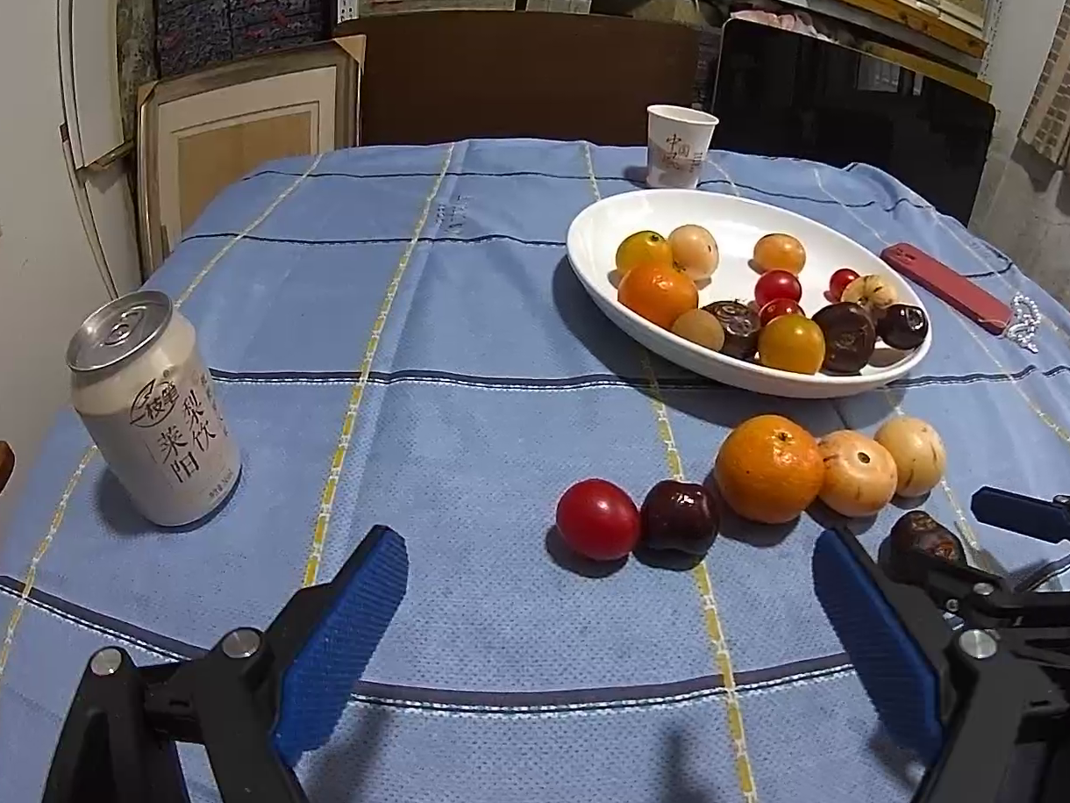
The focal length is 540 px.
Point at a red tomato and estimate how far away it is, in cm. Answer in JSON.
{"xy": [599, 519], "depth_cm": 19.6}
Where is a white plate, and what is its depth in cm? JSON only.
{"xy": [736, 222], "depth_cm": 43.9}
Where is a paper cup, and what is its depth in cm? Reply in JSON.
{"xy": [677, 135], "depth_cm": 47.9}
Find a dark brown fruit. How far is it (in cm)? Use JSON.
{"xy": [847, 329], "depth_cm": 29.0}
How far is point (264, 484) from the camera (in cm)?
20.9
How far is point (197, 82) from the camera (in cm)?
88.5
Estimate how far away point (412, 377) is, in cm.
27.4
